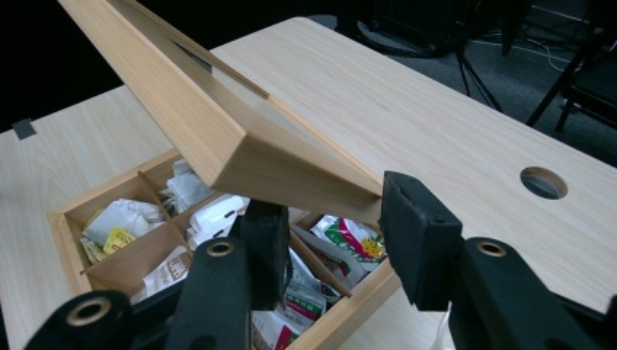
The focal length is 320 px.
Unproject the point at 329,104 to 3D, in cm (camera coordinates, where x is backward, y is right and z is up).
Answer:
(-47.4, 3.3, 10.5)

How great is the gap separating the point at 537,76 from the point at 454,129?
1.538 metres

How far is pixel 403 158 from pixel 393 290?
0.587 feet

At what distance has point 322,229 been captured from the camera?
26.7 cm

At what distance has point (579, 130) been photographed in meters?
1.293

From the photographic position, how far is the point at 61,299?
0.968ft

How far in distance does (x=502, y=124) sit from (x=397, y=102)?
0.146 meters

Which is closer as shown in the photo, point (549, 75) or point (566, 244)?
point (566, 244)

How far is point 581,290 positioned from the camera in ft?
0.944

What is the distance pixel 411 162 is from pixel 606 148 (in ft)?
4.349

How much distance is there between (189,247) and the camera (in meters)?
0.263

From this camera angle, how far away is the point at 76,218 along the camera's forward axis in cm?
27.9

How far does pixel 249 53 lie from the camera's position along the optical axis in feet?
1.892

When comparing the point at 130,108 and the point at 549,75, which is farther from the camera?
the point at 549,75

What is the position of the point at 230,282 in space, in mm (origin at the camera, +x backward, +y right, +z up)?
(-58, -14, -20)

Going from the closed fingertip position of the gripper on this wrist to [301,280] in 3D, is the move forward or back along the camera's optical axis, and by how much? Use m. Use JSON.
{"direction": "forward", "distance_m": 0.112}

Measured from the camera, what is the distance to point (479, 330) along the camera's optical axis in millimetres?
63

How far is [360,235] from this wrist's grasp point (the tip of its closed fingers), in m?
0.161

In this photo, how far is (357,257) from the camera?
0.252 m

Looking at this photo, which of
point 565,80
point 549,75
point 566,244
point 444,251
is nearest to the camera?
point 444,251

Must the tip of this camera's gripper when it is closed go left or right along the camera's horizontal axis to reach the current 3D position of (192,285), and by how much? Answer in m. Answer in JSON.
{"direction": "left", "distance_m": 0.030}

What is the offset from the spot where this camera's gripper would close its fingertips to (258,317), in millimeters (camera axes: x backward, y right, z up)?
(-111, -44, -94)

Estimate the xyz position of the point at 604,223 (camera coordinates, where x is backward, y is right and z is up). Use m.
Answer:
(-0.333, 0.314, -0.052)

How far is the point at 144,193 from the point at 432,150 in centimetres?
33.9

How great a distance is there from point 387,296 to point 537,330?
0.810 feet

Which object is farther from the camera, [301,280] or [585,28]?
[585,28]

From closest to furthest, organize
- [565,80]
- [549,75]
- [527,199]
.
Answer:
1. [527,199]
2. [565,80]
3. [549,75]
